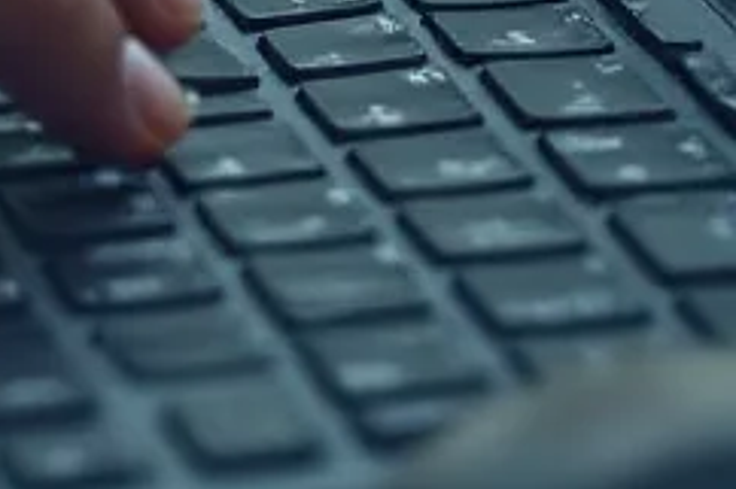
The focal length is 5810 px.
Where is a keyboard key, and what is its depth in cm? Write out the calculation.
Location: (518, 31)
Endpoints: (436, 31), (606, 34)
Apparent span = sqrt((606 - 436)^2 + (34 - 31)^2) = 170 px
Physical span: about 2.0 cm
Distance = focal length * physical span / apparent span = 5810 * 2.0 / 170 = 68.4 cm
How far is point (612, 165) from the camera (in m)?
0.639
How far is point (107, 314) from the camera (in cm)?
61.6
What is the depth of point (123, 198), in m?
0.644
